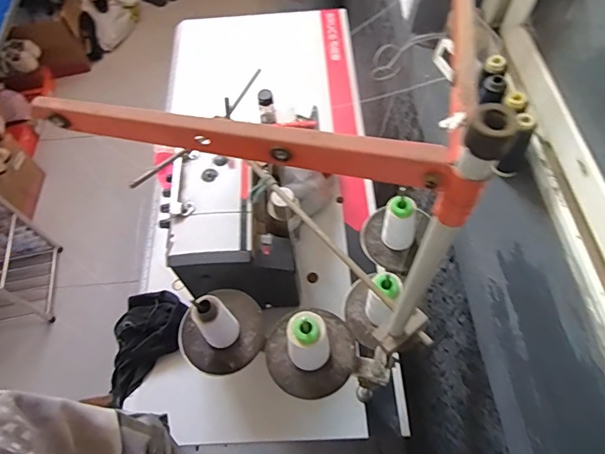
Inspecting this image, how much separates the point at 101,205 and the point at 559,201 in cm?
235.9

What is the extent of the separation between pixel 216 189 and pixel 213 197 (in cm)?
1.7

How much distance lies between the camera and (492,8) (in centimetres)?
85.7

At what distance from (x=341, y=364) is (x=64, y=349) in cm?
163.8

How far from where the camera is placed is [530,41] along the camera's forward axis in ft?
2.596

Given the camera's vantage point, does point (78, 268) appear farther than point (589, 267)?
Yes

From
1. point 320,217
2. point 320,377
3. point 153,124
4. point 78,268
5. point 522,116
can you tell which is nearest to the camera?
point 153,124

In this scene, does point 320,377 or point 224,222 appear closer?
point 320,377

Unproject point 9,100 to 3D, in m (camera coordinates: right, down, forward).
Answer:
(-1.507, -0.648, 2.181)

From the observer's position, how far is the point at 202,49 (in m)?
1.312

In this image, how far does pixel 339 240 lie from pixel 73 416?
2.247ft

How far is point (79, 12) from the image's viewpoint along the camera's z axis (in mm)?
2427

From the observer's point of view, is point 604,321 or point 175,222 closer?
point 604,321

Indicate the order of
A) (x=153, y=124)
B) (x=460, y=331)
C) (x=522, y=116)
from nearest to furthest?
1. (x=153, y=124)
2. (x=522, y=116)
3. (x=460, y=331)

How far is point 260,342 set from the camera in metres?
0.628

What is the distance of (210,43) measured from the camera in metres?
1.315

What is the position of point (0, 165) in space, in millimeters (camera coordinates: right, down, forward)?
(-1231, -251, 1728)

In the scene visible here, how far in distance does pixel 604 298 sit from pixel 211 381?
66.8 centimetres

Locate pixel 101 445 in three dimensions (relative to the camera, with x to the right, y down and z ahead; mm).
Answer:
(-186, 203, 394)

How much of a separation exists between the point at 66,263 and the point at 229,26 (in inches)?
68.72

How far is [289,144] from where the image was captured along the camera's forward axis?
0.222m

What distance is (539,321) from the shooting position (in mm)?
634

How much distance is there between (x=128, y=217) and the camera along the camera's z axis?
2492 millimetres
